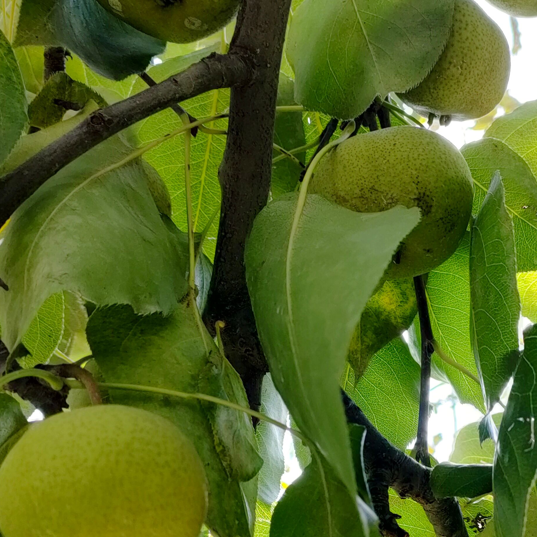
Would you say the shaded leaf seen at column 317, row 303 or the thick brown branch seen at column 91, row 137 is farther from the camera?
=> The thick brown branch is further away.
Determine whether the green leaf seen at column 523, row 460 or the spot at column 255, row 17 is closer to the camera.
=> It looks like the green leaf seen at column 523, row 460 is nearer.
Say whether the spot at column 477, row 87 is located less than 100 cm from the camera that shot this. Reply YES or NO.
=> YES
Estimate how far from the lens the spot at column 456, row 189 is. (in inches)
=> About 20.9 in.
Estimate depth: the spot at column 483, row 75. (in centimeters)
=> Approximately 61.3 cm.
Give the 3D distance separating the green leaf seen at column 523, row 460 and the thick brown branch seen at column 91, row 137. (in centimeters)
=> 16.8 cm
